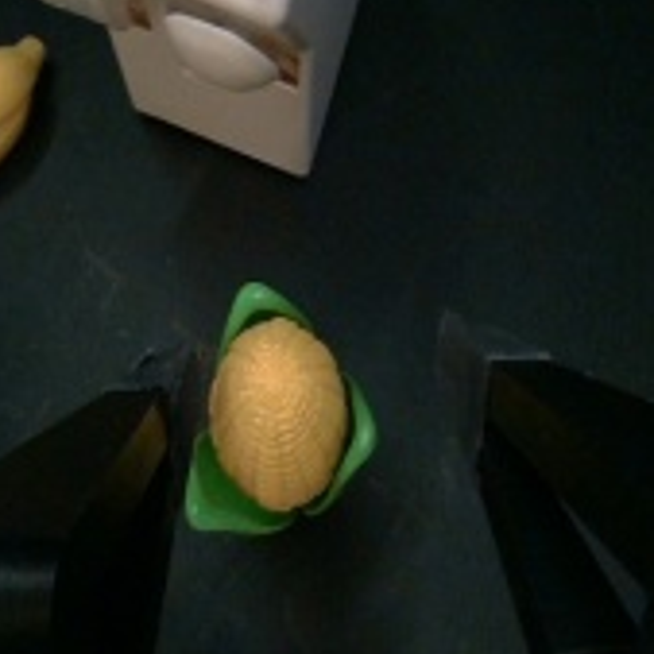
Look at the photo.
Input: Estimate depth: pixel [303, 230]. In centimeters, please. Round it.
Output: 24 centimeters from the camera.
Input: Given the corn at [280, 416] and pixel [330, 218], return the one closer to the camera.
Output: The corn at [280, 416] sits closer.
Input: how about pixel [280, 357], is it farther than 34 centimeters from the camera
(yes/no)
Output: No.
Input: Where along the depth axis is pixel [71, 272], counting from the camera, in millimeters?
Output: Maybe 228 millimeters.
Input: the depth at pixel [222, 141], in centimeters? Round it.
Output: 23 centimeters or so.
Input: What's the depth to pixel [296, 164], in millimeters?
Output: About 230 millimeters.
